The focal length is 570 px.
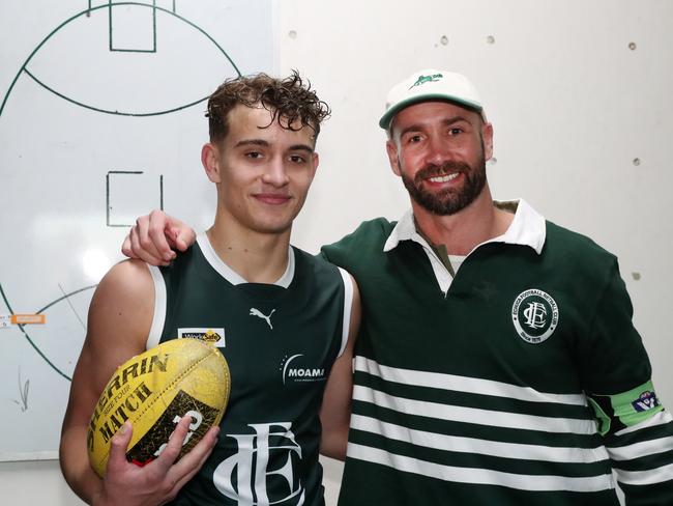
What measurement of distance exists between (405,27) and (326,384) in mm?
957

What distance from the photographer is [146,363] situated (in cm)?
84

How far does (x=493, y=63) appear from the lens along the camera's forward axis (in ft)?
5.12

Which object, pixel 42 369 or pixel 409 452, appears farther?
pixel 42 369

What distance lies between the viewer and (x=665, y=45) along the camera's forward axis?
1613 mm

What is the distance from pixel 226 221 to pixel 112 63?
617 mm

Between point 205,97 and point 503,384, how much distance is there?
972 millimetres

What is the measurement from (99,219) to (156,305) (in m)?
0.53

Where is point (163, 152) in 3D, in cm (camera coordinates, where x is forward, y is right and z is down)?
(141, -43, -25)

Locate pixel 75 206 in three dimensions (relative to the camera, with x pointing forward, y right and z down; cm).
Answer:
(138, -63, -11)

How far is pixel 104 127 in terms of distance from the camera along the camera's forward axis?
1.39m

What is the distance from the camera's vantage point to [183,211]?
1423mm

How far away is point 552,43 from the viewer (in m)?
1.58

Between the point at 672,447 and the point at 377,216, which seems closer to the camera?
the point at 672,447

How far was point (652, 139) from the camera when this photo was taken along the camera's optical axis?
1617 mm

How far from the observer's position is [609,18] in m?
1.60

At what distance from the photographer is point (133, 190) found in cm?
140

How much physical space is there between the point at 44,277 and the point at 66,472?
549 mm

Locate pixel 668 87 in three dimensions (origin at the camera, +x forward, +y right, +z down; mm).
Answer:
(1618, 939, -467)

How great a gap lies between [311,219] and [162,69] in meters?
0.52

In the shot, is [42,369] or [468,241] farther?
[42,369]
